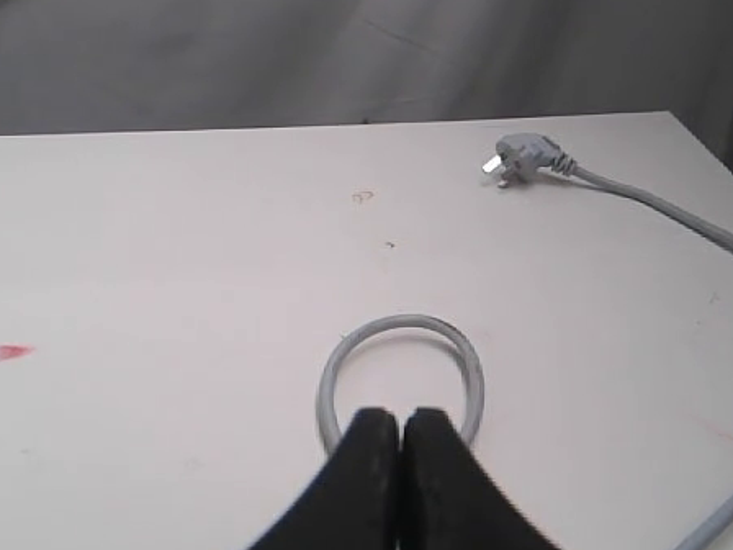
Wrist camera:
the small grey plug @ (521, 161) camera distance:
579 mm
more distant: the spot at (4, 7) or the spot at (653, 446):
the spot at (4, 7)
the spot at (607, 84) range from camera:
1008 mm
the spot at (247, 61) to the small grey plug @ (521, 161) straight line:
481 mm
